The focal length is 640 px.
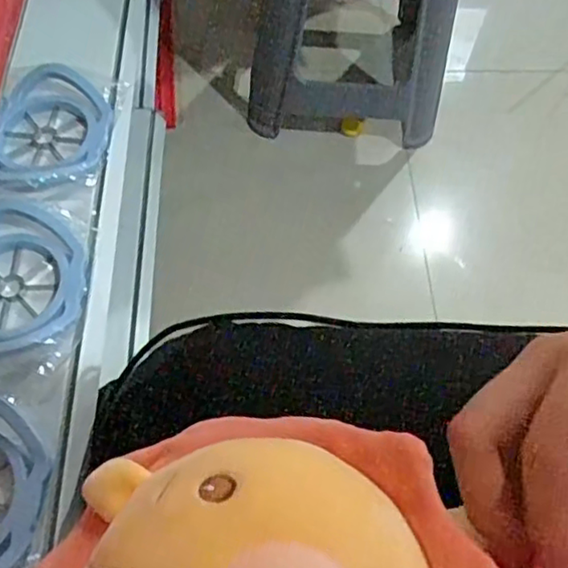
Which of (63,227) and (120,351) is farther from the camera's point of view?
(120,351)

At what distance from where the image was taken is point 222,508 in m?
0.200

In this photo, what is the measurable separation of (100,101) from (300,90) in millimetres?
709

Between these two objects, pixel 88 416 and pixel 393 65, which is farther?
pixel 393 65

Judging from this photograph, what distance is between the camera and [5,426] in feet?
1.703

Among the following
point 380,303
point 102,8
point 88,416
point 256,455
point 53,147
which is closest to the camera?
point 256,455

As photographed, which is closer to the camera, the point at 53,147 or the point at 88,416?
the point at 88,416

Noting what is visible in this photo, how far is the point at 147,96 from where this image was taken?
1172mm

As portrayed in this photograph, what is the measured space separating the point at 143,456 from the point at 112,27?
0.720 meters

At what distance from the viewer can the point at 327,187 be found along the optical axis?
51.57 inches

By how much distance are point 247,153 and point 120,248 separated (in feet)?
1.185

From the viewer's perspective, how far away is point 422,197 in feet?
4.087

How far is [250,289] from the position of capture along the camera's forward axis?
138.3 centimetres

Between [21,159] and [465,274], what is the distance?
2.490 feet

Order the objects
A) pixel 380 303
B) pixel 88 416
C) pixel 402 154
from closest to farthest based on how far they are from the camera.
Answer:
pixel 88 416
pixel 380 303
pixel 402 154

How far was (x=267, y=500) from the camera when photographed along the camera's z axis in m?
0.205

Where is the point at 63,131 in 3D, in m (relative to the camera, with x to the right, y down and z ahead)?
(-0.248, -0.172, 0.704)

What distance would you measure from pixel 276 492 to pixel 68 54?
2.500 ft

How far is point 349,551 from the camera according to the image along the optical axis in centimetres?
19.9

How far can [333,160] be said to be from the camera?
1298 millimetres

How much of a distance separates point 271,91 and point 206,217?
0.319m

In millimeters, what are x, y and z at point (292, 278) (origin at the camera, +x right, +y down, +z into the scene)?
(17, -13, 1383)

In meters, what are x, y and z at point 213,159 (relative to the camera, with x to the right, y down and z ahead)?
(-0.145, -0.255, 1.299)
